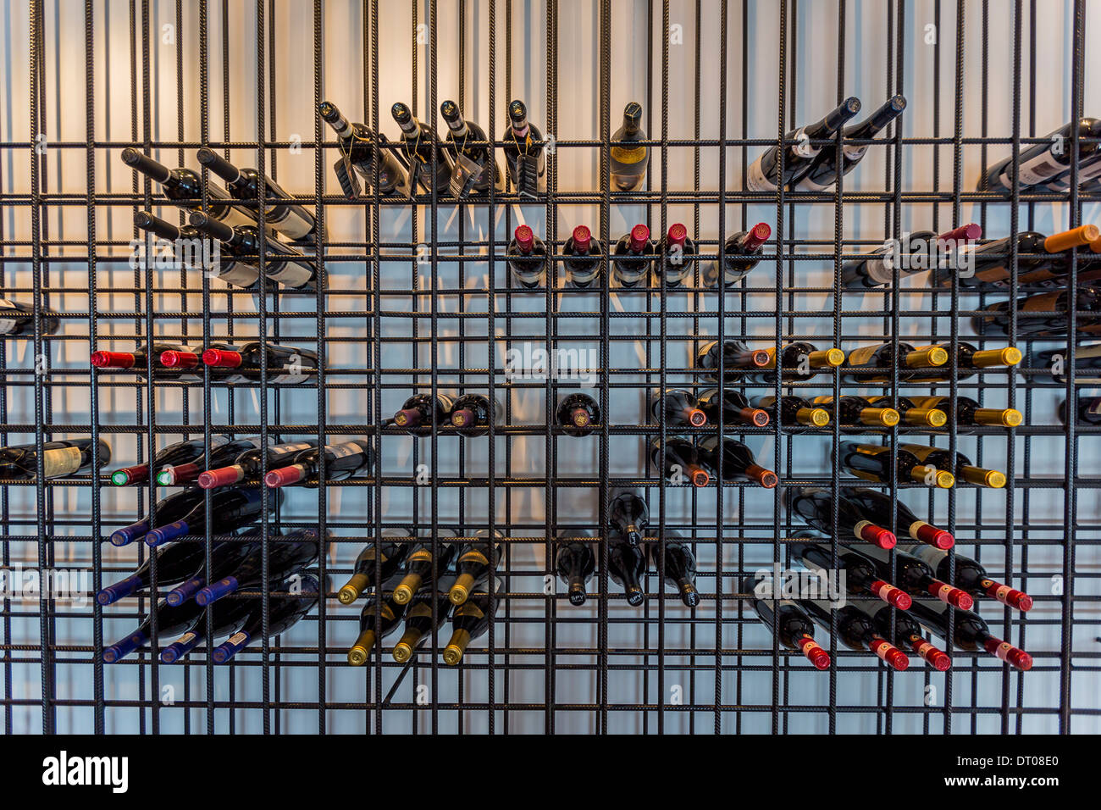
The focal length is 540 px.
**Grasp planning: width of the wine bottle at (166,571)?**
8.2 cm, roughly.

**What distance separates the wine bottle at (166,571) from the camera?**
About 80.6 cm from the camera.

